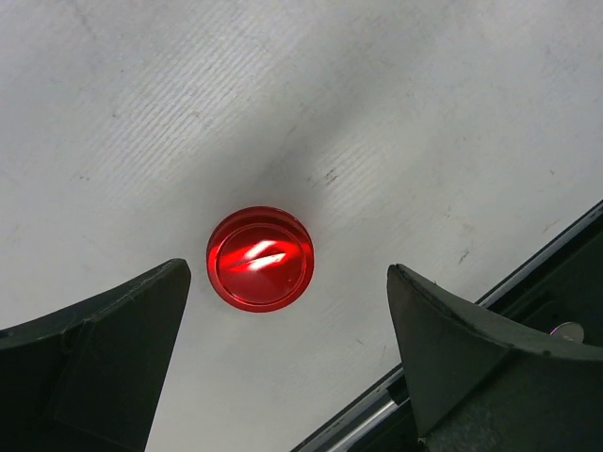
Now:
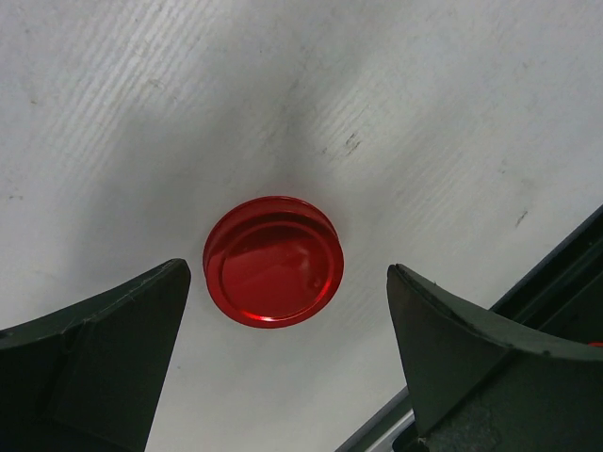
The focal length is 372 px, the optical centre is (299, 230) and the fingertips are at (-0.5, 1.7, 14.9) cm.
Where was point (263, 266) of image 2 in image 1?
[252, 258]
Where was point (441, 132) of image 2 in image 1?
[400, 178]
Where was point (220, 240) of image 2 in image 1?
[222, 233]
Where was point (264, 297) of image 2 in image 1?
[249, 283]
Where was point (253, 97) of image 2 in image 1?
[263, 133]
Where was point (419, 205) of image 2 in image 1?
[381, 232]
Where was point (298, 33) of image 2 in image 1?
[299, 94]
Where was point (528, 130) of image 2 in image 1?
[467, 186]
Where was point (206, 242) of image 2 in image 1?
[212, 234]
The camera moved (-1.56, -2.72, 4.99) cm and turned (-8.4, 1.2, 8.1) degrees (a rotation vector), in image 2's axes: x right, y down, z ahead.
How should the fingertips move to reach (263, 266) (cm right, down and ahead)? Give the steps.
Match in image 1: (252, 258)
Lens distortion: small
With the camera's turn undone = (252, 258) rotated by (8.4, -1.2, -8.1) degrees = (245, 210)
Disparity in y = 210 - 266 = -56 px
Pixels from centre = 210 - 230 = -20 px
Depth = (focal length * move down - pixels from centre * move ahead) / disparity = (372 * (-2.72) - (-20) * 4.99) / (-56) = (-1011.84 - (-99.8)) / (-56) = -912.04 / (-56) = 16.3 cm
Right of the camera = (x - centre x) * depth / focal length = (263 - 299) * 16.3 / 372 = -1.6 cm
Down from the camera = (y - centre y) * depth / focal length = (266 - 230) * 16.3 / 372 = 1.6 cm
Offset = (right, down, depth) - fingertips = (-1.6, 1.6, 16.3) - (-0.5, 1.7, 14.9) = (-1.1, -0.1, 1.4) cm
Would the fingertips close on that exact spot? maybe
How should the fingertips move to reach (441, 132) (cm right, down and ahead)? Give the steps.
Match in image 1: (400, 178)
Lens distortion: small
With the camera's turn undone = (400, 178) rotated by (8.4, -1.2, -8.1) degrees = (383, 108)
Disparity in x = 383 - 441 = -58 px
Pixels from centre = 383 - 299 = 84 px
Depth = (focal length * move right - pixels from centre * move ahead) / disparity = (372 * (-1.56) - 84 * 4.99) / (-58) = (-580.32 - 419.16) / (-58) = -999.48 / (-58) = 17.2 cm
Right of the camera = (x - centre x) * depth / focal length = (441 - 299) * 17.2 / 372 = 6.6 cm
Down from the camera = (y - centre y) * depth / focal length = (132 - 230) * 17.2 / 372 = -4.5 cm
Offset = (right, down, depth) - fingertips = (6.6, -4.5, 17.2) - (-0.5, 1.7, 14.9) = (7.1, -6.2, 2.3) cm
Would the fingertips close on that exact spot? no
